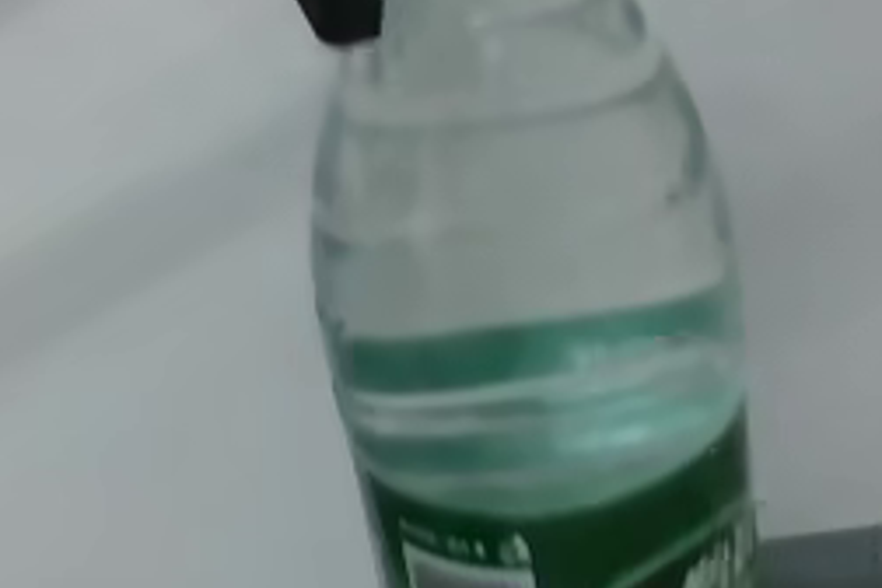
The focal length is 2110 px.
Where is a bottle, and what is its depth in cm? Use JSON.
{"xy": [530, 309], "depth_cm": 28.1}
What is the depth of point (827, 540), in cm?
39.4
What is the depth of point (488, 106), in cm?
28.0
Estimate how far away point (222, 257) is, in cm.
59.4
